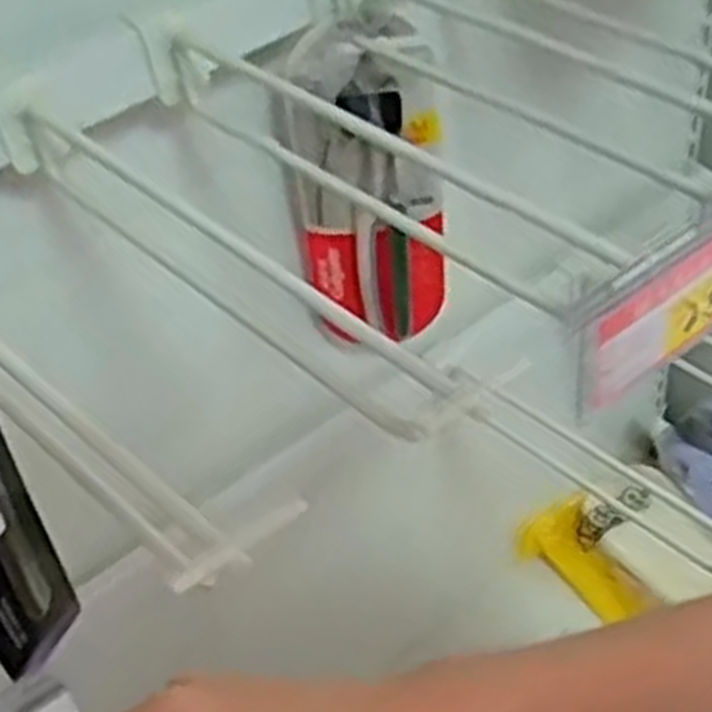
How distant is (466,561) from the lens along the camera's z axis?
1.149 meters

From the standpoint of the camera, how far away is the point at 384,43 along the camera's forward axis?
0.585 m

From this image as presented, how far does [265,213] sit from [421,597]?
63.5cm

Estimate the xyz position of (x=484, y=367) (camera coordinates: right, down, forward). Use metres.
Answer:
(0.092, 0.010, 0.795)

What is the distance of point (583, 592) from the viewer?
3.638 ft

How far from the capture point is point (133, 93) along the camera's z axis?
23.26 inches

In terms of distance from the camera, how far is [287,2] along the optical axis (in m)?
0.606

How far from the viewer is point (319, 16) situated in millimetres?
580

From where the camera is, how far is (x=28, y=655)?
574mm

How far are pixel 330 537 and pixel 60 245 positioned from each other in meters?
0.611

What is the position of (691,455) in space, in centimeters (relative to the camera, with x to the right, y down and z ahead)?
(34.5, 10.1, 112.0)

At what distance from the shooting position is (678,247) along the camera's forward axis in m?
0.359

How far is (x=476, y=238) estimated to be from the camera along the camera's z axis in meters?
0.857

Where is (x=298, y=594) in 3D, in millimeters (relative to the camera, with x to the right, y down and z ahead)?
(-62, 257, 1195)

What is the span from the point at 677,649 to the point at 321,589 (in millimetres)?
880

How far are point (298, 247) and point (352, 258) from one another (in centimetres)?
3.2
